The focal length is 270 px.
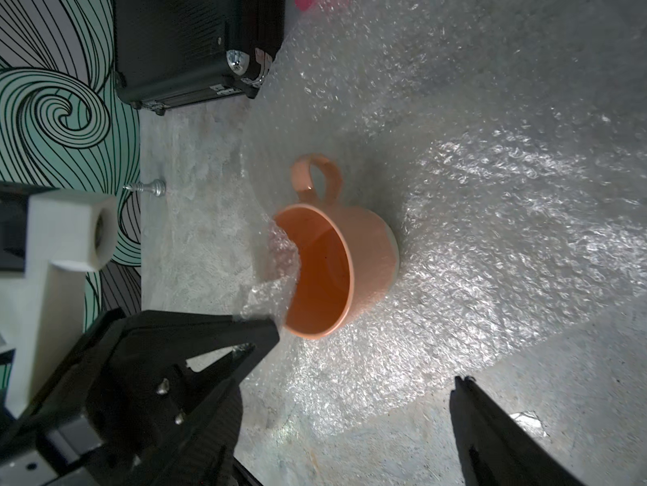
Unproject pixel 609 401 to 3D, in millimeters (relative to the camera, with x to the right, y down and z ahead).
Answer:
(190, 99, 170)

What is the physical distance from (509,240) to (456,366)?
0.11 metres

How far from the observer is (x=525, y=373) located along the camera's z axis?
19.7 cm

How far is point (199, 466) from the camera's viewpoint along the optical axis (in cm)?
8.2

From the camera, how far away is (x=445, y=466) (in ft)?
0.78

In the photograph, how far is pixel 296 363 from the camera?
1.101ft

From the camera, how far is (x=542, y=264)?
0.610 feet

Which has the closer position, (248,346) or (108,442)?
(108,442)

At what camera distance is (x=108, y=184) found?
1.947 ft

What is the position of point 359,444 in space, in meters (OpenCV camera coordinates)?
(0.040, 0.201, 0.293)

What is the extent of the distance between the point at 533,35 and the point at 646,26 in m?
0.06

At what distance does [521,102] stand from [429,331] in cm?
18.1

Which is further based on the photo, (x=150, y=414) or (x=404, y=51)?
(x=404, y=51)

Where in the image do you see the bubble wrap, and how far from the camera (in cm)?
[491, 190], 20.1 cm

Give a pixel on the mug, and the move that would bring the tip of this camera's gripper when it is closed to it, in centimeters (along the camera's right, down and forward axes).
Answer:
[365, 261], offset (2.3, -3.8, 9.1)

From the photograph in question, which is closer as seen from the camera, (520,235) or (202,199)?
(520,235)

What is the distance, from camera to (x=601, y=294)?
0.552ft

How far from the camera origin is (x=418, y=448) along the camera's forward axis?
0.25 metres

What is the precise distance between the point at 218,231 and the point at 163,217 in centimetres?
17.0
